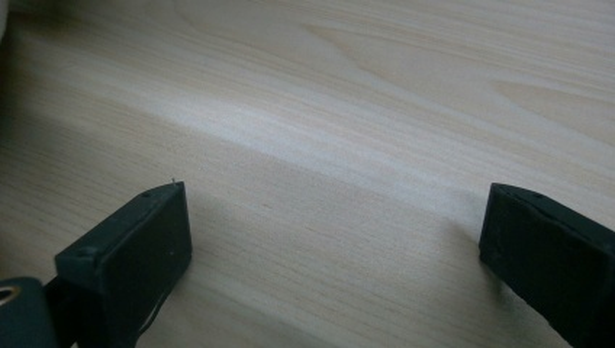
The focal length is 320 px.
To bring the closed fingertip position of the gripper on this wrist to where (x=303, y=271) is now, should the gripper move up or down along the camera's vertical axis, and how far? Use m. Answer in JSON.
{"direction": "down", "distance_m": 0.023}

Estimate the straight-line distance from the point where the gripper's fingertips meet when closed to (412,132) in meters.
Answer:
0.039

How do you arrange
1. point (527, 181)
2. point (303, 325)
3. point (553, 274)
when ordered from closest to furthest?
1. point (553, 274)
2. point (303, 325)
3. point (527, 181)

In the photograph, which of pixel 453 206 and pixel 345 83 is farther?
pixel 345 83

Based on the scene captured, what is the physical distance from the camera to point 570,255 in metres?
0.062

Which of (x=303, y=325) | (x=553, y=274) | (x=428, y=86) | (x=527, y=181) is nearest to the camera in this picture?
(x=553, y=274)

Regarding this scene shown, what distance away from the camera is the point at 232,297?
3.66 inches

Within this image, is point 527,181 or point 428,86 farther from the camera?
point 428,86

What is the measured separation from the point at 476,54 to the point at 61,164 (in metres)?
0.173

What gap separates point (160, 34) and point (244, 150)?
7.8 cm

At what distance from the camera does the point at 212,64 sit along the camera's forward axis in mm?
137

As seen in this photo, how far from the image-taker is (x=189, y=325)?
0.294 feet

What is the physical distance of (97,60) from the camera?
0.453 feet

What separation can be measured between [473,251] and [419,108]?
0.058m

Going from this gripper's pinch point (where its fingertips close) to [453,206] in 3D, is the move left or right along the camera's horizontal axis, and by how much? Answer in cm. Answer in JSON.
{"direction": "right", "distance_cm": 4.0}

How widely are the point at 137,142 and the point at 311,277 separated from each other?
0.267 ft

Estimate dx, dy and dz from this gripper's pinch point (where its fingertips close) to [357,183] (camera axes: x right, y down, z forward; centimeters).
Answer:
(0.9, -0.3, -0.2)

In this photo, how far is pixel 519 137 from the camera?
0.389 feet

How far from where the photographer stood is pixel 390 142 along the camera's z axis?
0.117m

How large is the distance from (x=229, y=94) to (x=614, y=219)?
0.143m

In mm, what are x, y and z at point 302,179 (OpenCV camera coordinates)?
(-2, 2, 111)

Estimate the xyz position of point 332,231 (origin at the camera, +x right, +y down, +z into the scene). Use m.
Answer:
(0.008, 0.019, 0.102)

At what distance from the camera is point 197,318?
0.090 meters

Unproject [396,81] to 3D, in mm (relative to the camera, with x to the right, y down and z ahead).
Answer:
(37, -38, 131)

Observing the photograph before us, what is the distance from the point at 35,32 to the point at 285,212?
0.149 meters

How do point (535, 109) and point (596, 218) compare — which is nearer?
point (596, 218)

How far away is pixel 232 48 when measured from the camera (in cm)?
14.1
